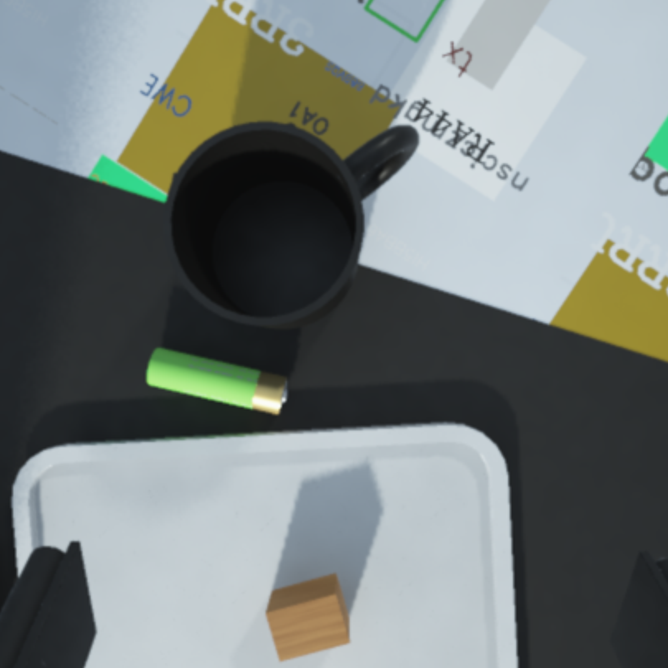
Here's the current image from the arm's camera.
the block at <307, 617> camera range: 12.1 inches
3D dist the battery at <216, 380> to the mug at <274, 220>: 3.2 inches
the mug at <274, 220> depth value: 13.3 inches
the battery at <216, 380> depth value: 12.7 inches
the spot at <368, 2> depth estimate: 13.5 inches
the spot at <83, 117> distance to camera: 13.5 inches
